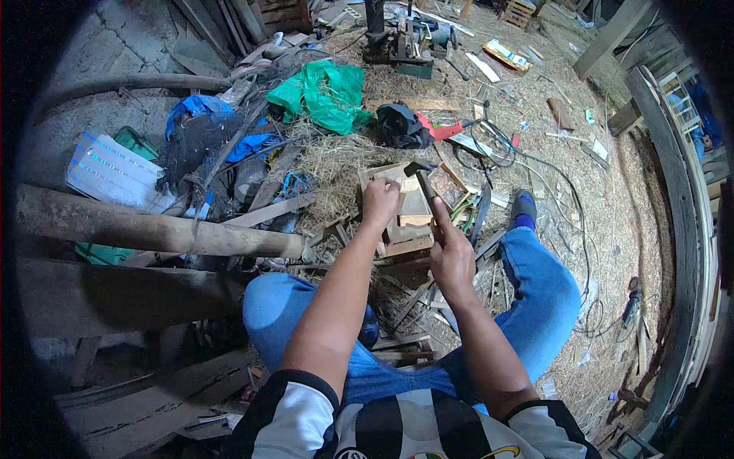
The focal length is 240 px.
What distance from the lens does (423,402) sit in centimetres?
32.9

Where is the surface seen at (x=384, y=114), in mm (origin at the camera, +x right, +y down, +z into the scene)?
(25, -374, 658)

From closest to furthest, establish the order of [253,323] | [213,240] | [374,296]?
[253,323] < [213,240] < [374,296]

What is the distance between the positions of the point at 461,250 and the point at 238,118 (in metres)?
0.776

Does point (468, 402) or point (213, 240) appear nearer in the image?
point (468, 402)

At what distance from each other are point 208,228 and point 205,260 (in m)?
0.359

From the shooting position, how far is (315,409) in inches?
7.63

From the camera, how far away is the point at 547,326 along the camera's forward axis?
332 millimetres

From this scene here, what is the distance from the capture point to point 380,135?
748mm

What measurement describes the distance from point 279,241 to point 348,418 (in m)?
0.548

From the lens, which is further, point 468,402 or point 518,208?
point 518,208

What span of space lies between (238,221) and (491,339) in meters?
0.720

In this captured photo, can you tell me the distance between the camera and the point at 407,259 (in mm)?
804

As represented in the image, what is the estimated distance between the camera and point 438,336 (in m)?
0.801

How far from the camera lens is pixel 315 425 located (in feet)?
0.593

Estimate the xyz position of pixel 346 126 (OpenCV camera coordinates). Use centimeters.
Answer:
(-10.5, -38.6, 76.7)

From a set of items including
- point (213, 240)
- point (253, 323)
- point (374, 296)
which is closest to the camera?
point (253, 323)

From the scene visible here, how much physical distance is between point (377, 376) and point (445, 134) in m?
0.793

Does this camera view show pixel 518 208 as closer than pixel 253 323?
No

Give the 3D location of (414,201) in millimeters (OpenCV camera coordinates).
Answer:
(103, -93, 620)

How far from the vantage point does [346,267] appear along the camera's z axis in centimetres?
35.6

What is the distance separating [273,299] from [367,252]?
173 mm

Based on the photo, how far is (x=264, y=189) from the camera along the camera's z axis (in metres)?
0.737
